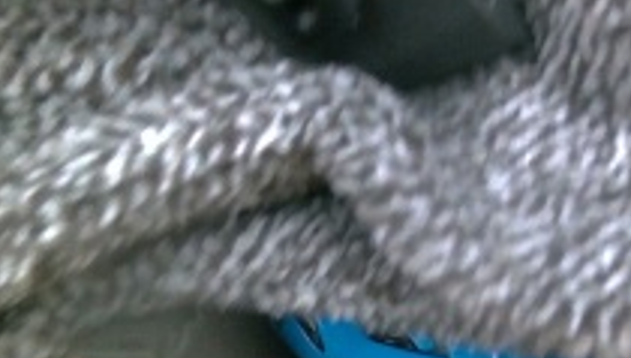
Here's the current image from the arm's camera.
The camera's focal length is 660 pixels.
[request] Are the camera and the surface at (97, 34) separated by more than 14 centimetres?
[reply] no
[request] Checking: how far is the surface at (7, 293) from my camera right now? Report lengths in centimeters. Roughly is fine. Say it as you would aloud.
[reply] seven centimetres
[request] I need to know: is the surface at (265, 4) over 20 centimetres from the camera?
[reply] no
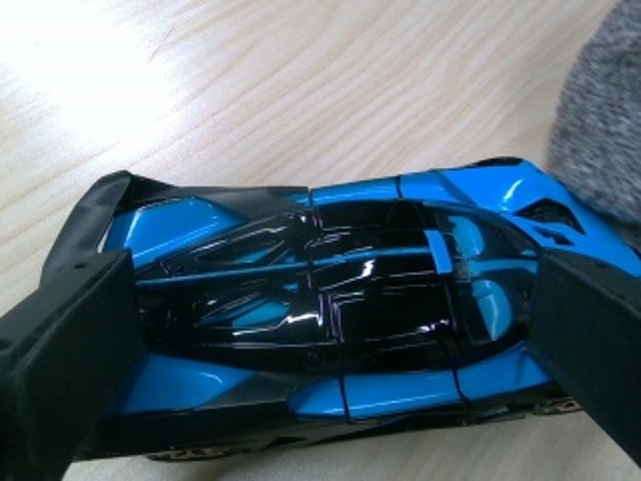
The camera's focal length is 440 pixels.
[request] Are the camera and the surface at (83, 307) separated by more than 4.2 centimetres?
[reply] yes
[request] Checking: how far is the surface at (385, 459) from my camera right now? Report lengths in centimeters. Roughly is fine. Say it as you would aloud.
[reply] eleven centimetres
[request] I need to know: is the surface at (351, 331) over 6.8 centimetres from the camera?
[reply] yes
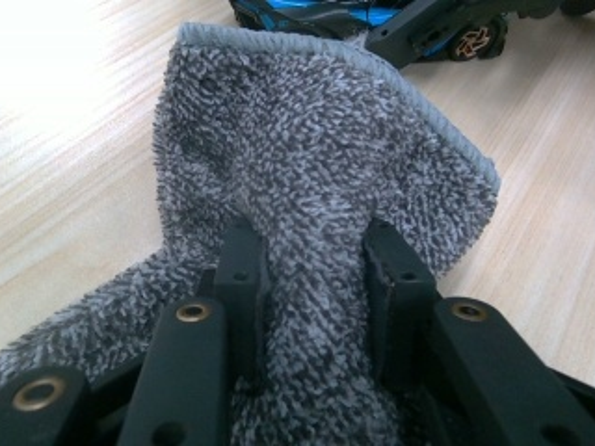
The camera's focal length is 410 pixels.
[request] Are the camera and the surface at (478, 199) separated by more than 8 centimetres?
[reply] yes
[request] Checking: how far is the surface at (387, 246) from my camera right now? Report lengths in centimeters. Roughly is fine. Say it as you would aloud.
[reply] nine centimetres
[request] I need to know: is the surface at (566, 101) over 10 centimetres from the camera?
[reply] yes
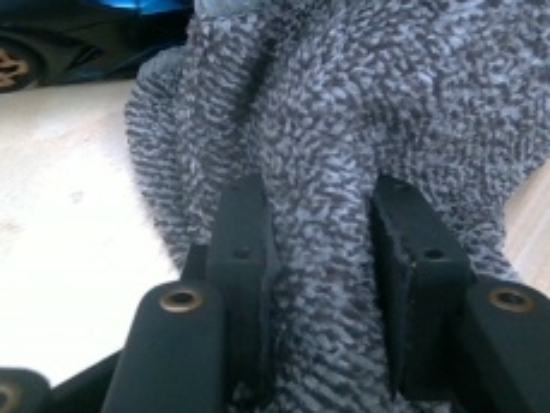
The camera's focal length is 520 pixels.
[request] Are the camera and the surface at (517, 202) separated by more than 11 centimetres?
[reply] yes
[request] Checking: how far is the surface at (116, 123) from my camera right now? Report lengths in centimeters. Roughly is fine. Say it as you would aloud.
[reply] thirteen centimetres
[request] I need to know: is the surface at (308, 330) over 10 centimetres from the camera?
[reply] no
